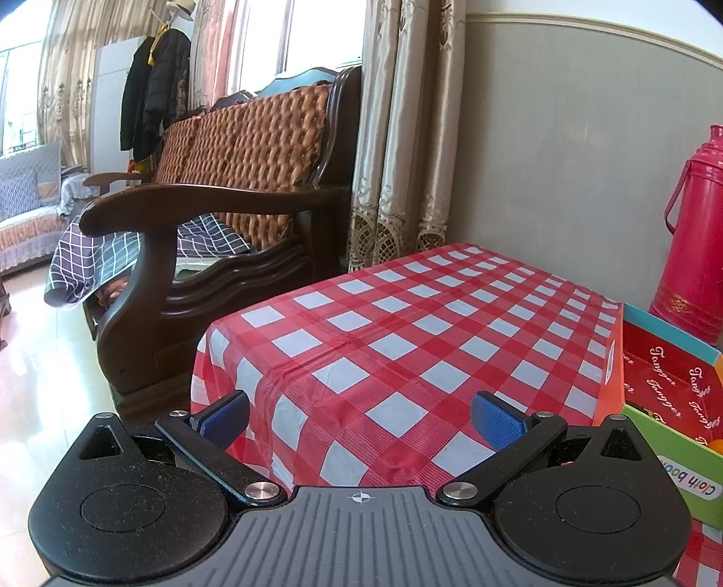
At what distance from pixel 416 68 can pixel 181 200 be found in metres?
0.50

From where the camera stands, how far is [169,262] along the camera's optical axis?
518 mm

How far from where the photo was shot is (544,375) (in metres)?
0.27

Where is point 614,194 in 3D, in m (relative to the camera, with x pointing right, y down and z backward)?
(0.458, -0.213, -0.458)

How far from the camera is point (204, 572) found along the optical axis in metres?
0.04

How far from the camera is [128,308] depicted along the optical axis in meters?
0.49

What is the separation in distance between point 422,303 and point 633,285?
17.37 inches

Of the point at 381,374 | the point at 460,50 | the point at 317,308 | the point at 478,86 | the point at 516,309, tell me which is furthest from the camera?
the point at 478,86

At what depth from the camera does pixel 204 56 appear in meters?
1.27

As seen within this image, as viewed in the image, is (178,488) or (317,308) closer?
(178,488)

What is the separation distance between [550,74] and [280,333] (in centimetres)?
67.6

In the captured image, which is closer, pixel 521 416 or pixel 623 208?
pixel 521 416

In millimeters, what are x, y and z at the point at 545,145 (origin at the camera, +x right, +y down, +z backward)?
(354, -323, -523)

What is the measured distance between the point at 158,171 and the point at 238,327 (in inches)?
72.93

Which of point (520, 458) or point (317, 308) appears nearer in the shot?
point (520, 458)

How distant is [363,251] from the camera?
2.304 ft

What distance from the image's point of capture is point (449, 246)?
609mm

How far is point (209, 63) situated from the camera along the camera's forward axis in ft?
4.25

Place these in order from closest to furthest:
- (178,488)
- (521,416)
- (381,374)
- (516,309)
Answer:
(178,488)
(521,416)
(381,374)
(516,309)

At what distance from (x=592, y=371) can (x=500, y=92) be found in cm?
57.8

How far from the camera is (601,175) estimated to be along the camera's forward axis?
46.4 centimetres

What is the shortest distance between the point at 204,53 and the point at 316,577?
6.767 feet

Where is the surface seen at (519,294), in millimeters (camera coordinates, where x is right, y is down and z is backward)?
(224, -26, -441)
